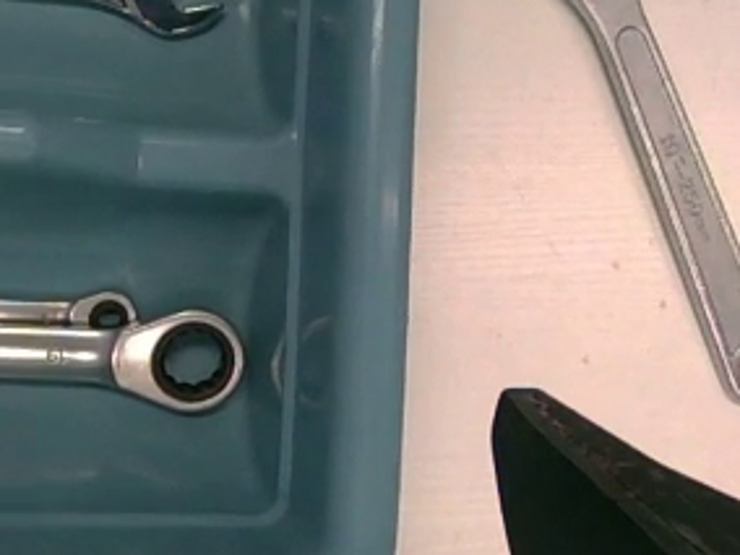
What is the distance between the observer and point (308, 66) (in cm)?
31.5

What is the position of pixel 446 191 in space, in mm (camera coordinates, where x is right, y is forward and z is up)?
(28, 385, 32)

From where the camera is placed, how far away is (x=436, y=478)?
38.2cm

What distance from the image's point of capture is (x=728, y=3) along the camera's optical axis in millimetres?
419

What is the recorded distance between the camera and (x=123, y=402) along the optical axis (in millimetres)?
343

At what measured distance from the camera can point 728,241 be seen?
1.343ft

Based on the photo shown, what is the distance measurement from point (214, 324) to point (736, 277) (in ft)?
0.682

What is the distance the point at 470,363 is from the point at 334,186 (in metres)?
0.121

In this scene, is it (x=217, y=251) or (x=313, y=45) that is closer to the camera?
(x=313, y=45)

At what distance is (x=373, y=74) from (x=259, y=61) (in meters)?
0.083

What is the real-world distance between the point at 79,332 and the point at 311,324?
87mm

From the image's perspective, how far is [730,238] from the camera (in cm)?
41.0

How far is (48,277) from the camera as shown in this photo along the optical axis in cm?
33.8

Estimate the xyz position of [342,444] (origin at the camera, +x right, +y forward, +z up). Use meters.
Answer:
(-0.008, 0.283, -0.046)

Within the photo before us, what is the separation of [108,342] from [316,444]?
88 millimetres

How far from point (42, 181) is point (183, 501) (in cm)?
12.1

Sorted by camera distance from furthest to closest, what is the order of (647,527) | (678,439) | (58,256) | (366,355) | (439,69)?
1. (678,439)
2. (439,69)
3. (58,256)
4. (366,355)
5. (647,527)

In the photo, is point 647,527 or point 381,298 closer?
point 647,527

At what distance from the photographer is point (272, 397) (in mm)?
331

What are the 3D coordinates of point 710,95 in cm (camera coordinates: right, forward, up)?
(13.4, 41.6, 7.2)

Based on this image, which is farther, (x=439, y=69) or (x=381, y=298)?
(x=439, y=69)

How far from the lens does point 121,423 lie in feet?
1.126

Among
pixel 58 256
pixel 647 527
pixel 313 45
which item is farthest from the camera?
pixel 58 256
